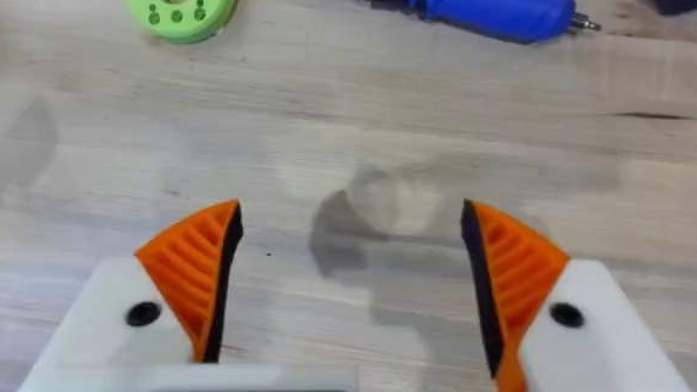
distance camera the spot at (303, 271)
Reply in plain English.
The distance between the lens and the spot at (303, 271) is 37.2cm.
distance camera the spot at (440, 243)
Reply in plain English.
The distance between the lens and the spot at (440, 243) is 35.9cm.
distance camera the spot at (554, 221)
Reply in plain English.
The distance between the lens and the spot at (554, 221) is 34.9cm.
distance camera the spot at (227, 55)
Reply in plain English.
The distance between the lens and the spot at (227, 55) is 37.1cm.
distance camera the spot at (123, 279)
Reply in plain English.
The distance between the lens and the spot at (123, 279) is 13.1cm.
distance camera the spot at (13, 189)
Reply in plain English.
The distance between the lens and the spot at (13, 189) is 39.7cm.
